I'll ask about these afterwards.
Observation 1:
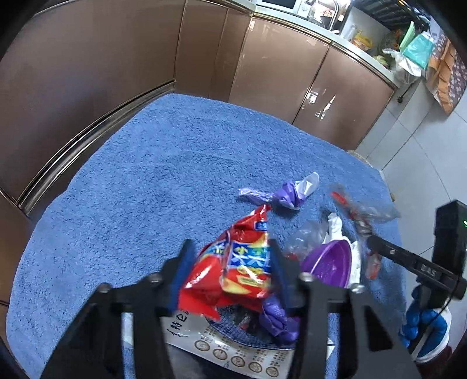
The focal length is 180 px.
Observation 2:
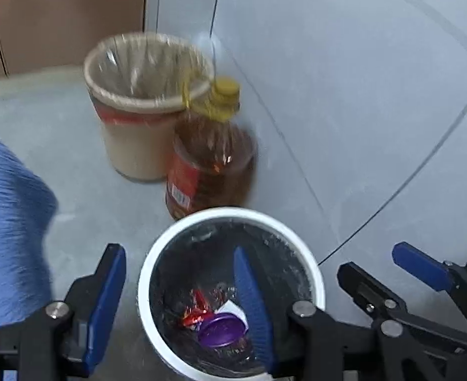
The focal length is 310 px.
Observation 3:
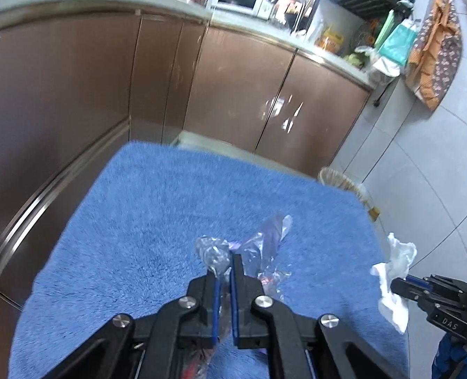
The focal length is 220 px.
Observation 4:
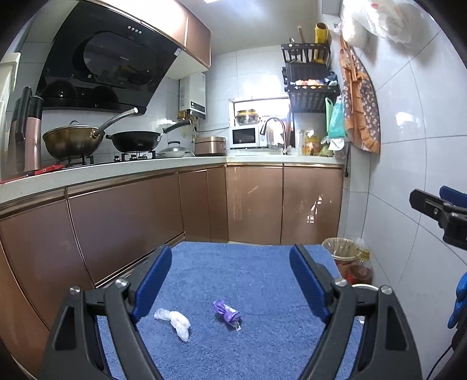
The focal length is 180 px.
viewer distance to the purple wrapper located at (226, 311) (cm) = 32.2
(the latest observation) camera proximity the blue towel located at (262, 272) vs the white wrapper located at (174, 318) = white wrapper
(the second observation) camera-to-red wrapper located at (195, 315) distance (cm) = 51.0
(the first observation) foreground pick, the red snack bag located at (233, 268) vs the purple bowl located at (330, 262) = red snack bag
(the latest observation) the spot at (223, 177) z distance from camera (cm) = 139.6
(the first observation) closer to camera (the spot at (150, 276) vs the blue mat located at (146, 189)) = spot at (150, 276)
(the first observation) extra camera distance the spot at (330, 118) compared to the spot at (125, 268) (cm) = 75.4
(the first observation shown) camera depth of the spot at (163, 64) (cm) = 39.7
